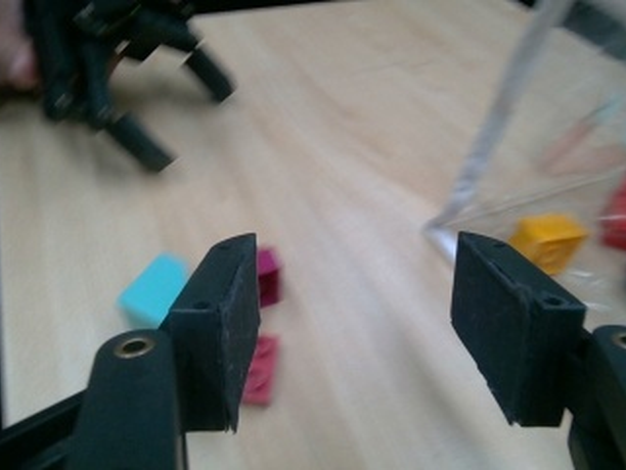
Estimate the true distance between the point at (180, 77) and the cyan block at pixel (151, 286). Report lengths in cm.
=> 24.2 centimetres
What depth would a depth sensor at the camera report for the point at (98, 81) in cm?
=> 25.5 centimetres
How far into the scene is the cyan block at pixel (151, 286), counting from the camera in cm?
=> 19.4 centimetres
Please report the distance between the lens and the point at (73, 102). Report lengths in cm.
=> 24.6 centimetres
